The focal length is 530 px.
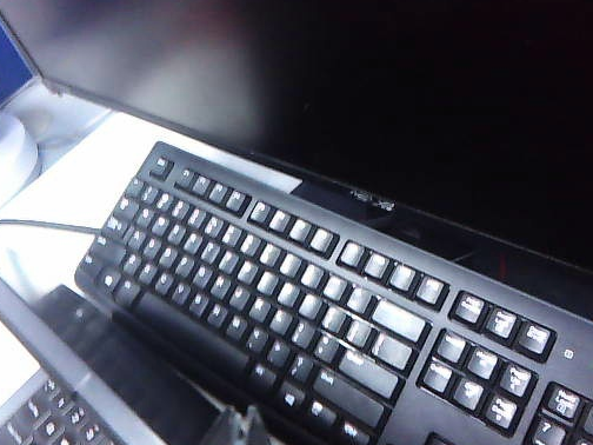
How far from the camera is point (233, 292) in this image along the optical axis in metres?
0.393

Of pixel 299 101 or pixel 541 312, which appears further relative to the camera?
pixel 541 312

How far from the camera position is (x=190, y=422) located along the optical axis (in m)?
0.348

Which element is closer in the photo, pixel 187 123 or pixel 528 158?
pixel 528 158

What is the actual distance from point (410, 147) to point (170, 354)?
0.251m

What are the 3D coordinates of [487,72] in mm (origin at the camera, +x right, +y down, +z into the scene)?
(65, -51, 181)

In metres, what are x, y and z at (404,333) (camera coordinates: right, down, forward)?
(0.067, 0.069, 0.337)

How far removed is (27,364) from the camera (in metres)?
0.431

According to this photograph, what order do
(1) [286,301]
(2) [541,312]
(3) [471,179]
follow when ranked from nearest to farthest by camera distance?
(3) [471,179] < (2) [541,312] < (1) [286,301]

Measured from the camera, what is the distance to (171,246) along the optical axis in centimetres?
43.0

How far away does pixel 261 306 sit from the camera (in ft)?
1.246

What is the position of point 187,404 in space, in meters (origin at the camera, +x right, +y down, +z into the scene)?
(-0.072, 0.120, 0.357)

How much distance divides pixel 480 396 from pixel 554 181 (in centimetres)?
15.6

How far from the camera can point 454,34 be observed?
0.177m

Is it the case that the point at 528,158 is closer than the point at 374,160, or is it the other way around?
the point at 528,158

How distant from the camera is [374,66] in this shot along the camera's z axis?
0.210 m

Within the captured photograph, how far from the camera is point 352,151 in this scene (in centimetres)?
26.4

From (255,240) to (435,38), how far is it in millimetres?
242

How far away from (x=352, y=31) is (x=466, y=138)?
6.2 centimetres

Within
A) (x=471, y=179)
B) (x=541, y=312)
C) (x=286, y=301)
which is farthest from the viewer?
(x=286, y=301)

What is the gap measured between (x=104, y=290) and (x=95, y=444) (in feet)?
0.421

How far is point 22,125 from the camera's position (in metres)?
0.642

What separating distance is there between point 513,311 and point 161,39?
25.2cm
